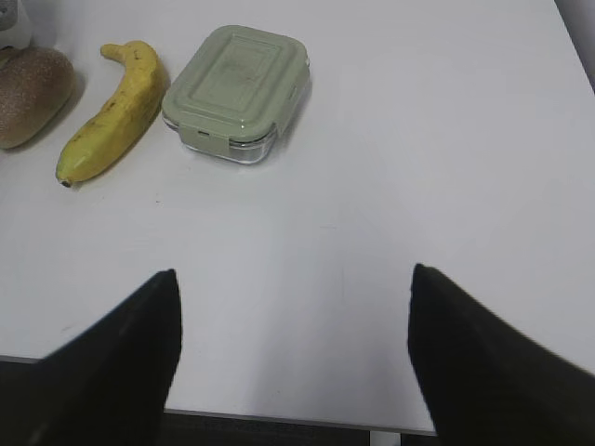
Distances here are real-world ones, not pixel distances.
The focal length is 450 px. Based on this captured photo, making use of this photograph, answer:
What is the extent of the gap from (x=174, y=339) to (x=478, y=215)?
340 mm

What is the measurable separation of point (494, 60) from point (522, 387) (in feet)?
1.681

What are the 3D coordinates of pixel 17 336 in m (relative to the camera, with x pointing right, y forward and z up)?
(-0.205, 0.334, -0.095)

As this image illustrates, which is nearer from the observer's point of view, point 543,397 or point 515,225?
point 543,397

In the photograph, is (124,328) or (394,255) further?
(394,255)

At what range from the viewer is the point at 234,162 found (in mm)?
426

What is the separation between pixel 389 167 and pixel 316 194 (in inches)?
2.95

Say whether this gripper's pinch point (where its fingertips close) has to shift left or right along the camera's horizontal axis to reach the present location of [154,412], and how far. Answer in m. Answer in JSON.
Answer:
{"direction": "left", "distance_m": 0.031}

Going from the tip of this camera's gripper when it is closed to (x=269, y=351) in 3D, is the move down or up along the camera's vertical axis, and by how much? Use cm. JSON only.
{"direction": "down", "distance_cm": 8.0}

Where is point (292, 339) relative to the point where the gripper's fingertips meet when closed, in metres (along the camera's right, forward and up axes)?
(-0.004, 0.214, -0.073)

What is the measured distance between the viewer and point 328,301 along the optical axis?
1.154 feet

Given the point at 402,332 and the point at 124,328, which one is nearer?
the point at 124,328

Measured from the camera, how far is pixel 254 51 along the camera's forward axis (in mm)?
424

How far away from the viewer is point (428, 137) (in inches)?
17.55

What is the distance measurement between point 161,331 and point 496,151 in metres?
0.406

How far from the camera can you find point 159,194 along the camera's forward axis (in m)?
0.405

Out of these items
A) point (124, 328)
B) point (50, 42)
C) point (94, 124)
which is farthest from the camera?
point (50, 42)

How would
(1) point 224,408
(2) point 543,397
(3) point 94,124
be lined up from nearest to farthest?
(2) point 543,397 < (1) point 224,408 < (3) point 94,124

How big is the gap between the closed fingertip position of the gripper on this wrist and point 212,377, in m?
0.228

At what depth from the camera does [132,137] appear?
1.389 feet

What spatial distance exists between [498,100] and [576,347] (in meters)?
0.254

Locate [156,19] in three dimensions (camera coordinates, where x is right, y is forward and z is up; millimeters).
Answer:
(-169, 542, 220)

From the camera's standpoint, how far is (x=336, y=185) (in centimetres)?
41.3

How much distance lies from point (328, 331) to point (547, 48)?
417 mm

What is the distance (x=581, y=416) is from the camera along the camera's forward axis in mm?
60

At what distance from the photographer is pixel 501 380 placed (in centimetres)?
7.3

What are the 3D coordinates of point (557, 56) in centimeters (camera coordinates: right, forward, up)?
(28.8, 51.4, 16.8)
